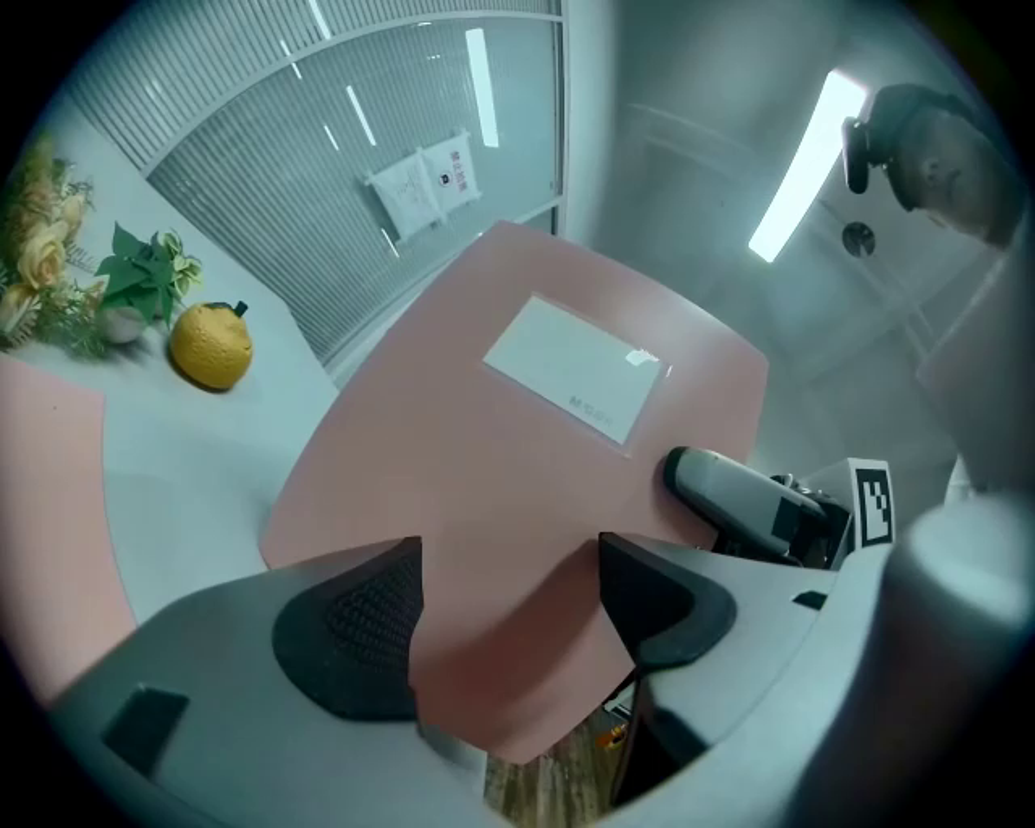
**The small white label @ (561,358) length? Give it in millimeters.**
84 millimeters

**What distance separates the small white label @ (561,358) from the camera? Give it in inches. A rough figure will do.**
5 inches

